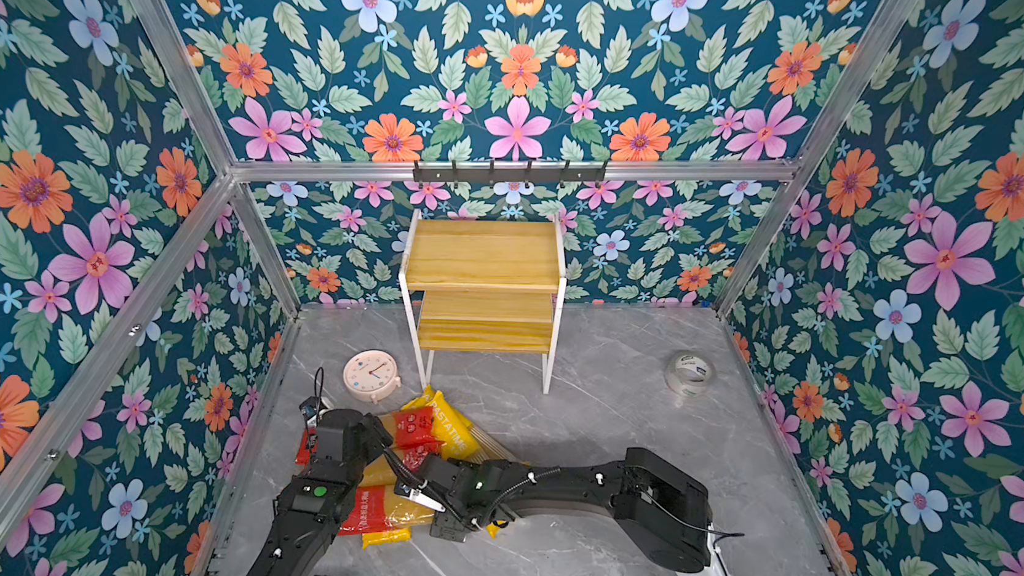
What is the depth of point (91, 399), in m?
0.608
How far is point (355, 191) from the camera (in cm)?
100.2
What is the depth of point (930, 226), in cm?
68.7
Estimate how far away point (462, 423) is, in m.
0.962
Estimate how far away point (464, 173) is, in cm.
94.5
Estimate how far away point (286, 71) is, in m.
0.812
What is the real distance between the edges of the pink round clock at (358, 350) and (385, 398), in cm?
14.7
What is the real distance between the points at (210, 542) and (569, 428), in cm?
77.6
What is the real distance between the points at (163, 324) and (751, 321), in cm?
130.1
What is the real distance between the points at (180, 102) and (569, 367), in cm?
95.2
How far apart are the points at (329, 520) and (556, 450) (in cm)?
50.9
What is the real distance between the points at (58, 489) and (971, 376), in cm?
127.5
